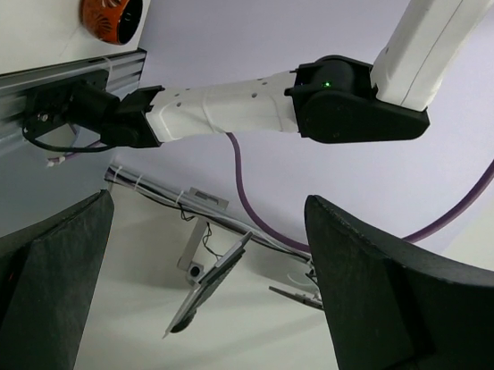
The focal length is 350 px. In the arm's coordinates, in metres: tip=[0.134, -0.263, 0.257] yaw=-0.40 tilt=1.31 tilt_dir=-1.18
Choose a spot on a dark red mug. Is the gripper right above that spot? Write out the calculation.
Dark red mug: pixel (113, 8)
Where the gripper would land: left of the image
Offset right in the image ≈ 0.126 m
Offset up in the image ≈ -0.295 m
Image right, in the arm's axes = (cos(yaw), sin(yaw)) = (cos(-0.40), sin(-0.40)) = (0.921, -0.389)
Image up, in the arm's axes = (-sin(yaw), cos(yaw)) = (0.389, 0.921)
Move = offset right × image right + offset up × image up = 0.126 × (0.921, -0.389) + (-0.295) × (0.389, 0.921) = (0.001, -0.321) m
Target = tip + move = (0.134, -0.263) + (0.001, -0.321) = (0.135, -0.584) m
Distance to move = √(0.001² + (-0.321)²) = 0.321 m
Lined up (within 0.02 m)? 0.321 ≥ 0.02, so no
